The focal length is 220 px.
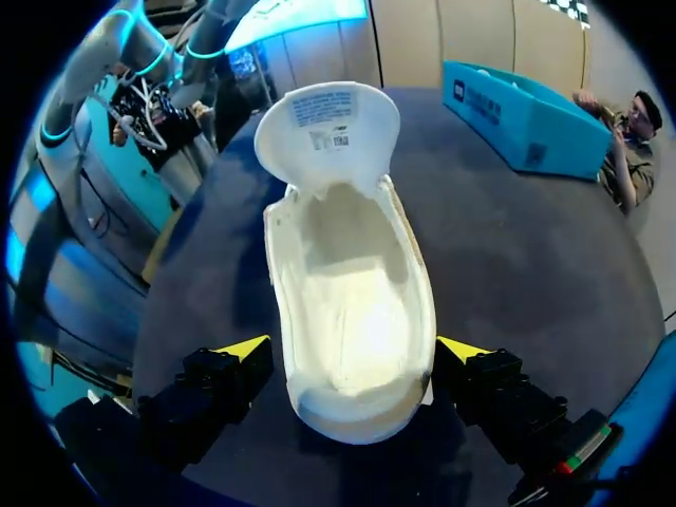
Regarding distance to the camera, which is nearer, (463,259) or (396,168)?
(463,259)

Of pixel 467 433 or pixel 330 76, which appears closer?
pixel 467 433

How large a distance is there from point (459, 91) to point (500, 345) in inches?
21.03

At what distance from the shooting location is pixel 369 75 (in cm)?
132.1

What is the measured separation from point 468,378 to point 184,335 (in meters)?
0.298

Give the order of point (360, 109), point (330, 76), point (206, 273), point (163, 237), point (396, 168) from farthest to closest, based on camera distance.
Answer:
1. point (163, 237)
2. point (330, 76)
3. point (396, 168)
4. point (206, 273)
5. point (360, 109)

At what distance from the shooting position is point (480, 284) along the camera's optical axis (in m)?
0.197

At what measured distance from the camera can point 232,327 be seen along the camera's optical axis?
20.9 cm

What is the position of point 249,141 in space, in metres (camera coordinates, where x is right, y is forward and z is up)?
(-0.281, 0.495, 0.323)

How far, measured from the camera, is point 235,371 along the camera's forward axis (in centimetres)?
6.7

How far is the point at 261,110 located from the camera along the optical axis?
159.9 cm

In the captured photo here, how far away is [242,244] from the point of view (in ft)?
0.899

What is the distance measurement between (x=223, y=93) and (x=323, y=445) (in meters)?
2.383

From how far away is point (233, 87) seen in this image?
1334mm

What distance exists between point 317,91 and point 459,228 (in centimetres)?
21.3

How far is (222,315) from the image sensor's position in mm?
219

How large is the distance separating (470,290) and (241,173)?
0.447m

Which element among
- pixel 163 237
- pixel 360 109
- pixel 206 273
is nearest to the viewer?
pixel 360 109

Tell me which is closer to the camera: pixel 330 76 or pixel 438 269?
pixel 438 269

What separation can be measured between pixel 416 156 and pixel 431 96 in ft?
1.377

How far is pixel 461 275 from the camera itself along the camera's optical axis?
0.206 metres

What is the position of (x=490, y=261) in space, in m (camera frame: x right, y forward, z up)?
(0.148, 0.207, -0.002)

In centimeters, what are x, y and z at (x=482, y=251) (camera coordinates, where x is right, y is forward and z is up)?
(14.2, 21.6, 0.9)
